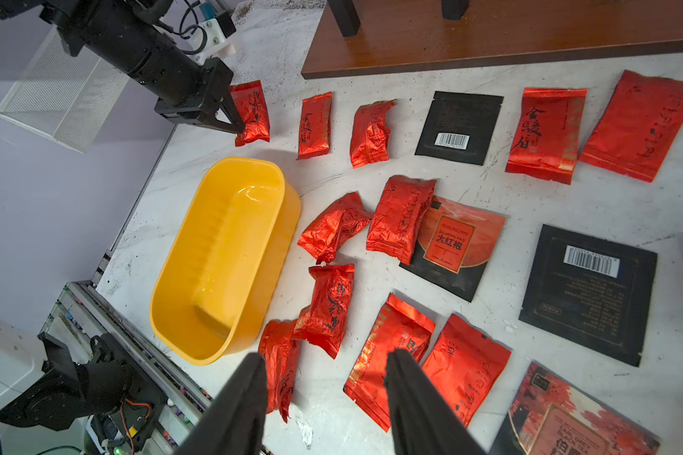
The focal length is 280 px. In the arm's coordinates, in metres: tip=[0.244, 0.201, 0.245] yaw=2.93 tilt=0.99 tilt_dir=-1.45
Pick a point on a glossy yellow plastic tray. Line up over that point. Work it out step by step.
Glossy yellow plastic tray: at (227, 254)
Where the gripper would land: (427, 357)
Gap right in the image ≈ -0.281 m
Gap up in the image ≈ 0.131 m
Image right, in the arm's axes = (cos(yaw), sin(yaw)) = (cos(2.93), sin(2.93)) = (-0.978, 0.210)
Image up, in the arm's axes = (-sin(yaw), cos(yaw)) = (-0.210, -0.978)
Move = gap right * image right + gap up * image up = -0.281 * (-0.978, 0.210) + 0.131 * (-0.210, -0.978) = (0.247, -0.187) m
Target = tip + move = (0.244, 0.201) + (0.247, -0.187) = (0.491, 0.014) m
Distance to move = sqrt(0.247^2 + (-0.187)^2) = 0.310 m
Lined up to begin with (within 0.02 m)? 0.310 >= 0.02, so no
